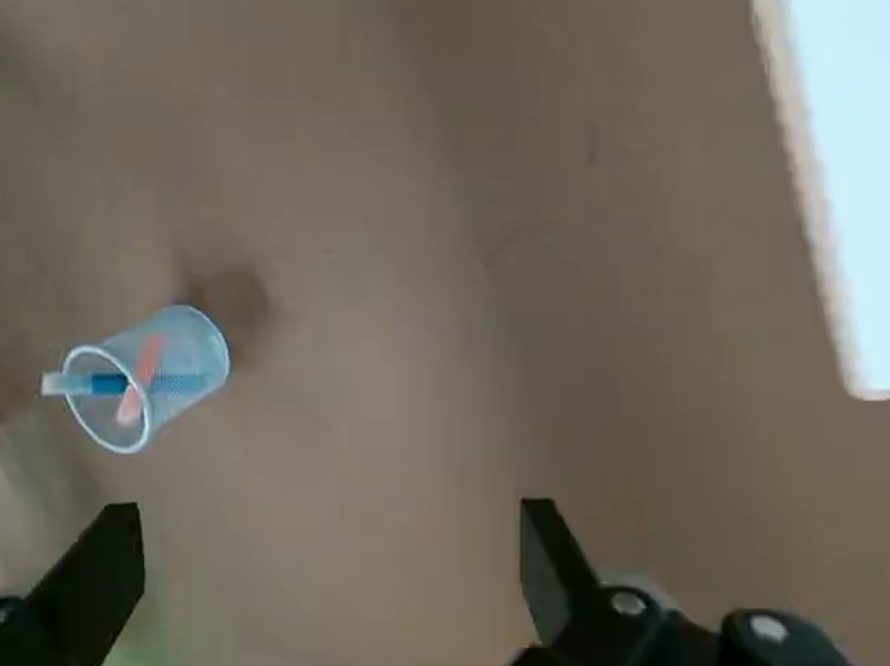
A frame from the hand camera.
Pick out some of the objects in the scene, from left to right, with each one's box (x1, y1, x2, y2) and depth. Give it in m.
- blue marker: [41, 371, 206, 396], 0.478 m
- clear blue plastic cup: [63, 305, 230, 454], 0.490 m
- orange marker: [116, 335, 162, 426], 0.477 m

